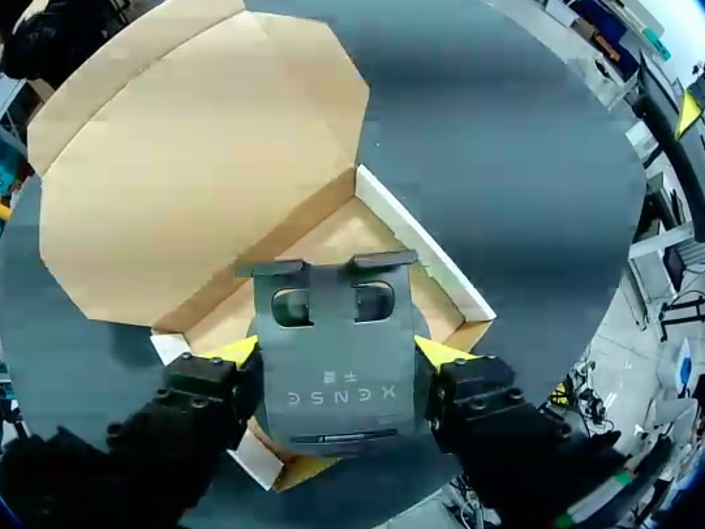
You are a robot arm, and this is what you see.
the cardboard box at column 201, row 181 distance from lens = 13.9 cm
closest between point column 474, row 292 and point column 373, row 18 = Point column 474, row 292
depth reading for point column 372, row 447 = 9.3 cm
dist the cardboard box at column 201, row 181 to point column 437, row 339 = 19.3 cm
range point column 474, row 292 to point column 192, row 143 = 19.4 cm
